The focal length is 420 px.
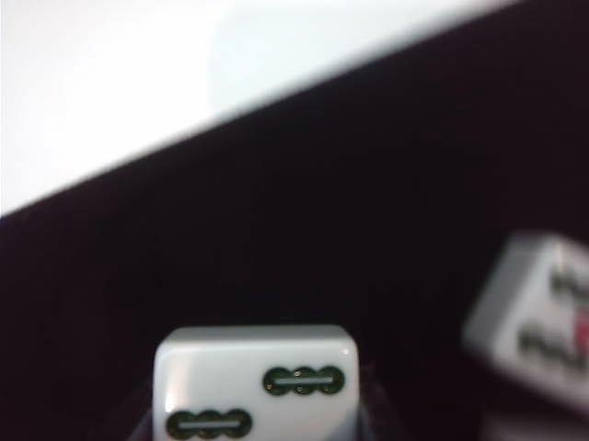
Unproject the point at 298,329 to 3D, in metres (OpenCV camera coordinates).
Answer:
(-0.001, 0.025, 0.095)

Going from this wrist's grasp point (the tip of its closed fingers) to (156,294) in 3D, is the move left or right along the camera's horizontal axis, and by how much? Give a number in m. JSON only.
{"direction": "left", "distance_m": 0.030}

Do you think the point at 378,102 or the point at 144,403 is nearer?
the point at 144,403

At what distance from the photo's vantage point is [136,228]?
11.4 centimetres

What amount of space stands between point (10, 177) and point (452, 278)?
12.4cm

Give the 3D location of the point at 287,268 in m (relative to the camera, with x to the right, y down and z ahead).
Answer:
(-0.004, 0.013, 0.114)

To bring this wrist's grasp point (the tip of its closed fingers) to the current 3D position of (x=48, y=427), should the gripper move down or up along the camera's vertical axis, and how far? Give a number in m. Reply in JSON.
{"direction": "down", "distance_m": 0.019}

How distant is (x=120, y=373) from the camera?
0.376 ft

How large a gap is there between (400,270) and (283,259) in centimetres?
3.2

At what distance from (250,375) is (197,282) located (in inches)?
1.36

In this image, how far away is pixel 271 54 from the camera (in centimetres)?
11.5

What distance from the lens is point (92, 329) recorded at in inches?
4.50

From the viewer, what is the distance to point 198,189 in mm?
113

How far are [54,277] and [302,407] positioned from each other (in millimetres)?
76

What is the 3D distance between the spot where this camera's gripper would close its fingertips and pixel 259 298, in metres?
0.03

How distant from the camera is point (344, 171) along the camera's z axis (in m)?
0.11

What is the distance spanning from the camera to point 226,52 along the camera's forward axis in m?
0.12

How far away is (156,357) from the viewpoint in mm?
90

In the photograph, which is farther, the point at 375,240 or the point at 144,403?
the point at 375,240

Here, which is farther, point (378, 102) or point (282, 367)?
point (378, 102)

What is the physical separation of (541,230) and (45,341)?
0.453 feet

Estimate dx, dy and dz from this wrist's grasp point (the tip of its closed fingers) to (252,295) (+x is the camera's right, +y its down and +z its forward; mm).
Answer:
(-4, -18, 19)

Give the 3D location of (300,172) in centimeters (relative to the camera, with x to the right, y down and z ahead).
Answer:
(-0.1, -1.3, 11.3)

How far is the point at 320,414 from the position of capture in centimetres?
8.8

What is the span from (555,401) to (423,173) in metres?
0.07
